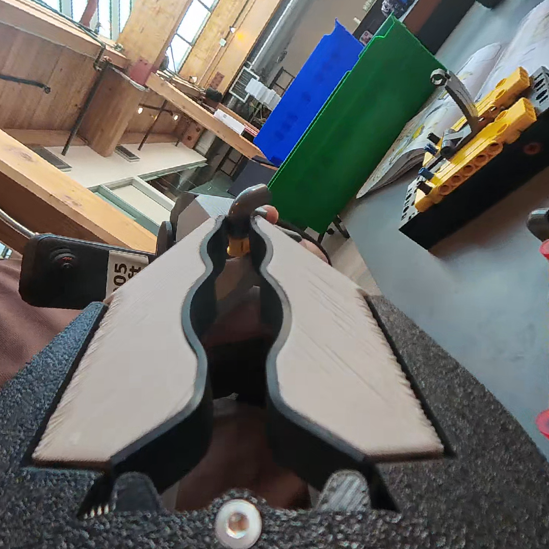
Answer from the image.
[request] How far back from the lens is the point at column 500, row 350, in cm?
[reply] 17.3cm
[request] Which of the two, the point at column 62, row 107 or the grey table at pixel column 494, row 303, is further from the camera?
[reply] the point at column 62, row 107
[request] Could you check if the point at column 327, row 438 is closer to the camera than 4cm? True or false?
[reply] false
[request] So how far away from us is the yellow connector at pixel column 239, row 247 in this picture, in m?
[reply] 0.151m
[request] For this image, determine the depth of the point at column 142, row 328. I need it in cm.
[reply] 8.6cm
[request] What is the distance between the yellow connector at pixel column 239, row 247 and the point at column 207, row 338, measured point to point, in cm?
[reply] 14.2cm
